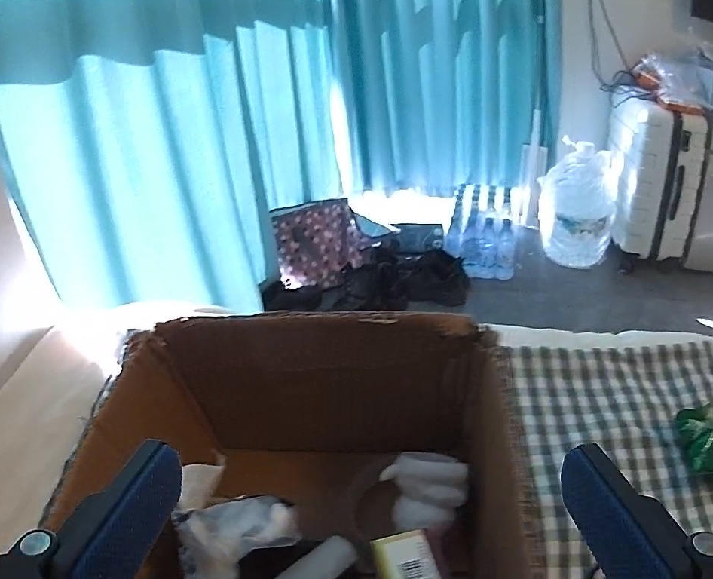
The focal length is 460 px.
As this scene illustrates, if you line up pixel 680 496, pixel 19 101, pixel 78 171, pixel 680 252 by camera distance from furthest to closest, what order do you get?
pixel 680 252
pixel 78 171
pixel 19 101
pixel 680 496

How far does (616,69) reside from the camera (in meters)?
1.488

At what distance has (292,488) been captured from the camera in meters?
0.330

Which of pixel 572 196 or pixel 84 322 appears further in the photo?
pixel 572 196

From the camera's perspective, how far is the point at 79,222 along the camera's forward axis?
67.1 centimetres

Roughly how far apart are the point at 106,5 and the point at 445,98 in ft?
4.837

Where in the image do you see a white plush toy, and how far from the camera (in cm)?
[426,483], 26.2 cm

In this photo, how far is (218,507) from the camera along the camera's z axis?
204 mm

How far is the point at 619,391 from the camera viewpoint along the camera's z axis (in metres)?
0.365

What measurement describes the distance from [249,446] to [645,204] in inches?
62.14

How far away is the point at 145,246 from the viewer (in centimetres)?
84.6

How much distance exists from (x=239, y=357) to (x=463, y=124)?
1.811m

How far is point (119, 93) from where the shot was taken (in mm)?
702

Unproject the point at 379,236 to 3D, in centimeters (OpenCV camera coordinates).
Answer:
(8.7, -20.4, 177.4)

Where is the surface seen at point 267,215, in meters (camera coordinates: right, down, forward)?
(-0.263, -0.219, 1.339)

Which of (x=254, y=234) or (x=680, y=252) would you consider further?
(x=680, y=252)

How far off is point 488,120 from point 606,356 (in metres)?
1.646

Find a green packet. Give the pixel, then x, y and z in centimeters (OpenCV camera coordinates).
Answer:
(705, 445), at (27.7, 12.0, 27.5)

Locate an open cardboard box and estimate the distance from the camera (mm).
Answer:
[487, 400], 241 mm

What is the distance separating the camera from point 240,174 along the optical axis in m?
1.161
